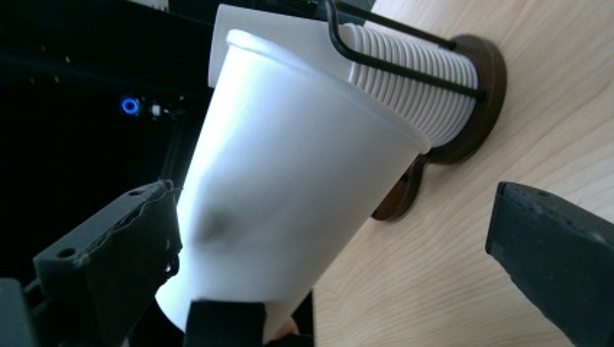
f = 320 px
Prompt: Which of these two is further from the camera: point x=390, y=130, point x=99, y=73?
Response: point x=99, y=73

Prompt: Tell me the distance from the viewpoint to point x=374, y=148.
Response: 0.077 m

Prompt: So how far away from us is point x=581, y=180 in this picture?
Response: 0.164 m

Prompt: Let me check the distance from point x=374, y=148 to point x=300, y=73.
Response: 0.025 m

Prompt: What's the camera depth reading for point x=300, y=73?
Response: 0.070 m

Prompt: Distance of point x=581, y=180 relative to point x=390, y=130?
Response: 0.153 m

